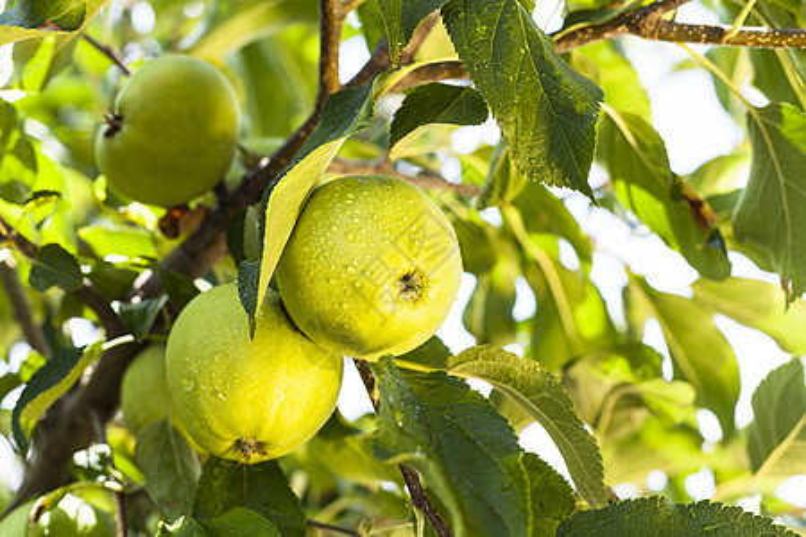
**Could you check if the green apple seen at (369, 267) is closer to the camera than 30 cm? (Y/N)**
N.

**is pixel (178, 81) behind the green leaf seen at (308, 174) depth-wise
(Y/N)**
Y.

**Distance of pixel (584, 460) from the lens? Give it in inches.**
Relative to the camera, pixel (584, 460) sits at a depth of 20.0 in.

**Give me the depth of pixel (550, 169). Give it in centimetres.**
Pixel (550, 169) is at a depth of 47.0 cm.

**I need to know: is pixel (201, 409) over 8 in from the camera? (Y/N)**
Y.

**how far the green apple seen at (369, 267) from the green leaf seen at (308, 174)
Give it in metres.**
A straight line from the green apple seen at (369, 267) to the green leaf seen at (308, 174) would be 0.042 m long.

